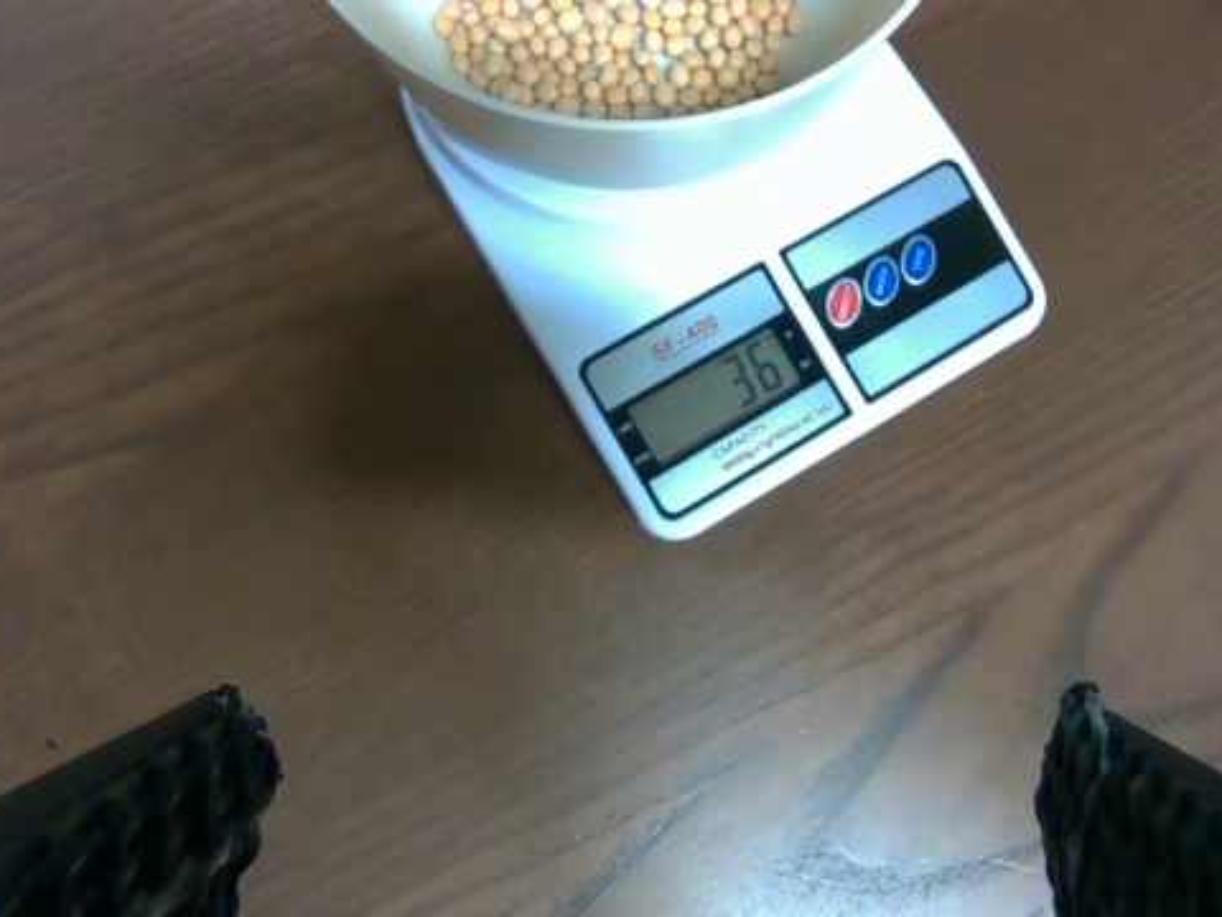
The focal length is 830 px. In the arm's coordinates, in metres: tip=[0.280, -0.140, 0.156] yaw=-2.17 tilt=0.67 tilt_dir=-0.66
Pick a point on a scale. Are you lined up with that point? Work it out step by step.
Scale: at (719, 419)
Spot straight below the gripper: (636, 682)
Offset right in the image ~ 0.024 m
Offset up in the image ~ 0.079 m
Image right, in the arm's axes = (cos(yaw), sin(yaw)) = (cos(-2.17), sin(-2.17)) = (-0.564, -0.826)
Image up, in the arm's axes = (-sin(yaw), cos(yaw)) = (0.826, -0.564)
Move = offset right * image right + offset up * image up = 0.024 * (-0.564, -0.826) + 0.079 * (0.826, -0.564) = (0.052, -0.064) m
Target = tip + move = (0.280, -0.140) + (0.052, -0.064) = (0.332, -0.204) m
Length of the move = sqrt(0.052**2 + (-0.064)**2) = 0.082 m
Lined up (within 0.02 m)? 0.082 >= 0.02, so no
